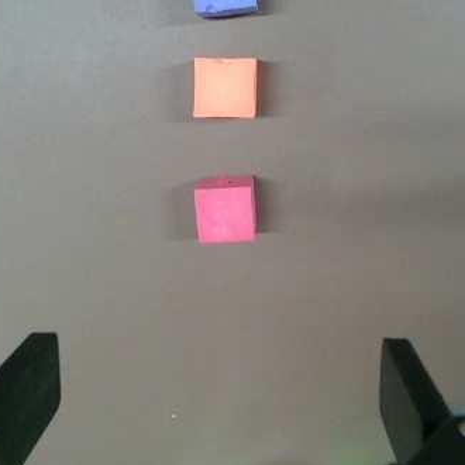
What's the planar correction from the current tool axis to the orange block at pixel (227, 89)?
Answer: It's 1.8 cm to the left and 10.1 cm up.
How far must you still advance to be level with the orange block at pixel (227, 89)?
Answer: Around 39.8 cm to go.
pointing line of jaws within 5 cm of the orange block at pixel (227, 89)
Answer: no
